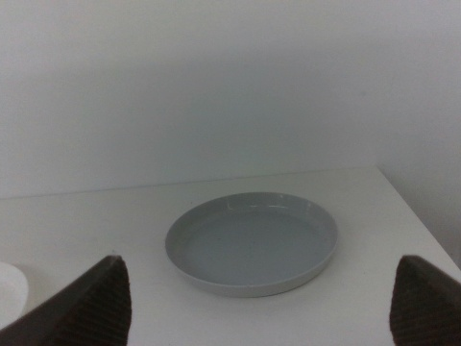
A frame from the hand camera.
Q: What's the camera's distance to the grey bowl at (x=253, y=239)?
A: Around 49.3 cm.
